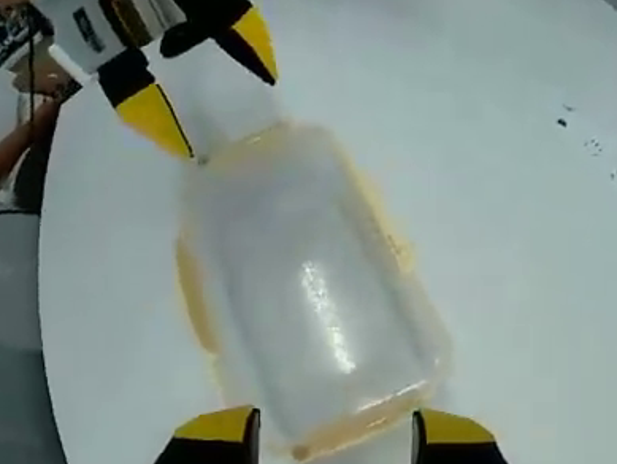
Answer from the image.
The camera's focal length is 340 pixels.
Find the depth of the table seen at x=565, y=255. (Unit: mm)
Around 208 mm.
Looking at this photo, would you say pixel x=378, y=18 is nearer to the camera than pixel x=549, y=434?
No.
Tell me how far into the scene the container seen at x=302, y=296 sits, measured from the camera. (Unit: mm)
Around 233 mm.
